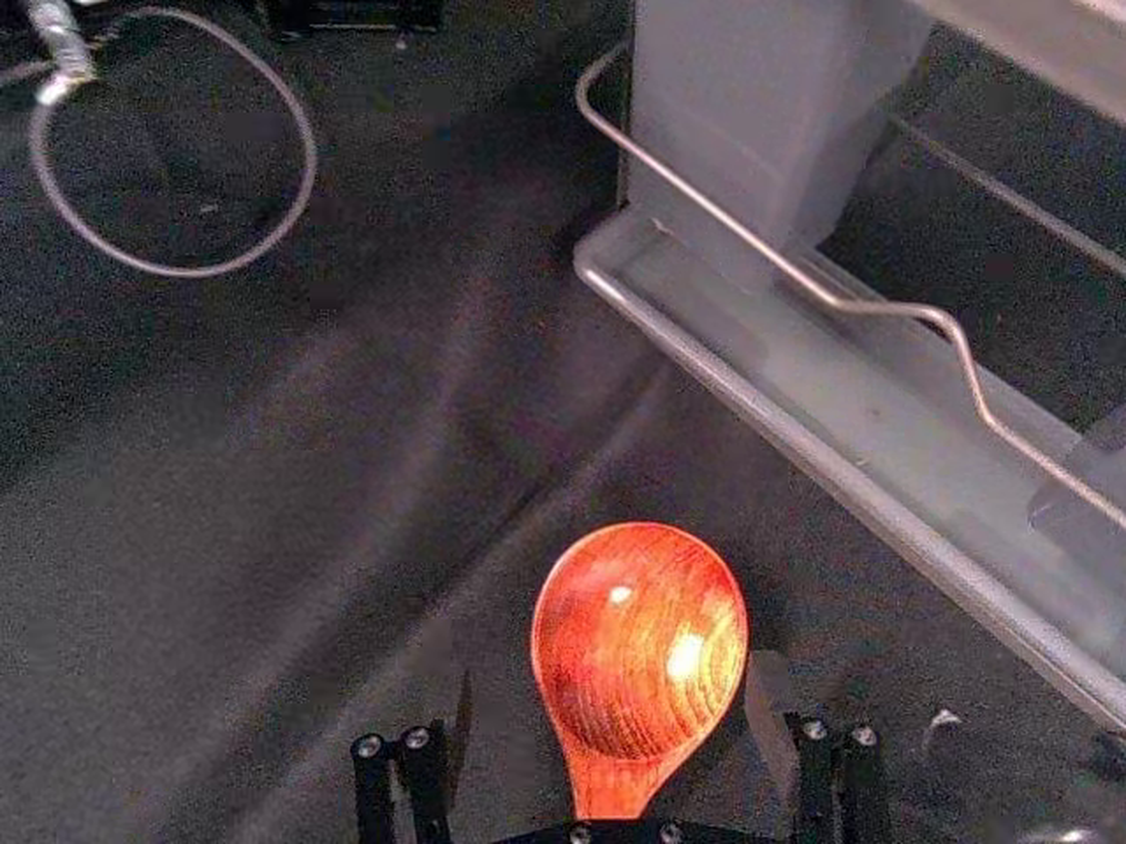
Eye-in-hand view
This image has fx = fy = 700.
Distance of the spoon from the lens?

19.7 centimeters.

Judging by the image, how wide do you think the spoon is?

6.0 centimeters.

